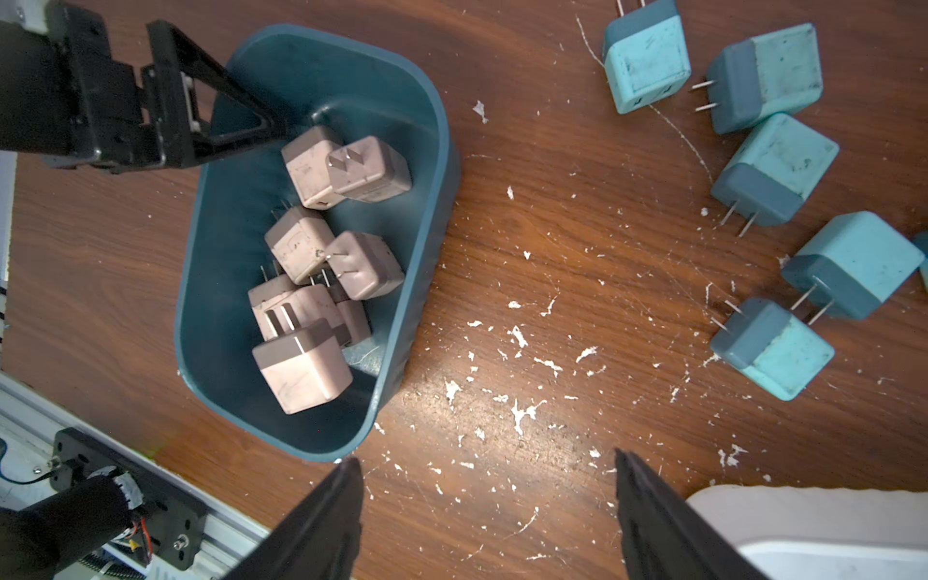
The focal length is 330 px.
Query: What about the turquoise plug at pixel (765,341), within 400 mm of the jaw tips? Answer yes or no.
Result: yes
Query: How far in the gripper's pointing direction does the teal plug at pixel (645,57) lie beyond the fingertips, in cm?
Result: ~17.1 cm
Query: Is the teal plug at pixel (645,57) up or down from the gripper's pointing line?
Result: up
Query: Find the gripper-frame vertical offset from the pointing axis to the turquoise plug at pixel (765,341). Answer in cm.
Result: down: 2.3 cm
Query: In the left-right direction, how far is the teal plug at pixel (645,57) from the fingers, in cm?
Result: right: 9.8 cm
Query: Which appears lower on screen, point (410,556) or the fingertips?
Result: point (410,556)
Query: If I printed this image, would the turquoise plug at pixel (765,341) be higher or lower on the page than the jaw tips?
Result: higher
